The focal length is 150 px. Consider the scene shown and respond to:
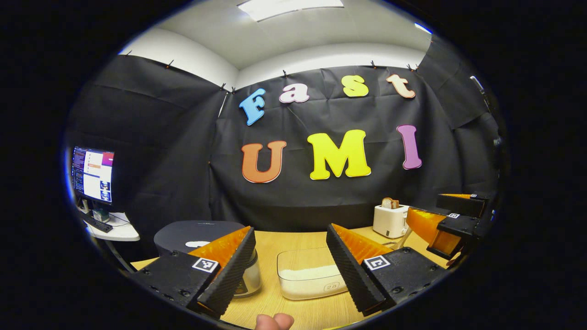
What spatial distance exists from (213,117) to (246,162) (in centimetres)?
57.4

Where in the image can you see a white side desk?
[117,233]

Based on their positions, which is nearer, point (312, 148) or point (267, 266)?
point (267, 266)

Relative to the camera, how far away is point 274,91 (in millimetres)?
992

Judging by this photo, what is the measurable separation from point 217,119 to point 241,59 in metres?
1.209

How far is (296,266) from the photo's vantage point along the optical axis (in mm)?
377

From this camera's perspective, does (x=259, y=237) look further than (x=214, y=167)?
No

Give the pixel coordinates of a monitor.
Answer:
[92,177]

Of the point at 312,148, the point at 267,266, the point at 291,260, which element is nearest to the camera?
the point at 267,266

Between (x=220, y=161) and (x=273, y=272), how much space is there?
0.869 m

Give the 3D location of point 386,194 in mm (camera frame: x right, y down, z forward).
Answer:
(502, 167, 647)

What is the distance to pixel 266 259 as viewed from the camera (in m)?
0.431

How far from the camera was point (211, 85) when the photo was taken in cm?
97.8

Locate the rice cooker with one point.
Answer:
(192, 231)

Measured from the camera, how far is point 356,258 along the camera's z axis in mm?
79

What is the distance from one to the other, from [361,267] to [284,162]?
804 mm

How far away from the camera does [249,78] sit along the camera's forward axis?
4.421 feet

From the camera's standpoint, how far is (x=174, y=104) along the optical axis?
2.322 ft

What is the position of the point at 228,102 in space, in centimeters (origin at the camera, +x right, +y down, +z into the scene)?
(-56.8, -64.9, 110.9)

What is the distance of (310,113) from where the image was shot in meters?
0.849
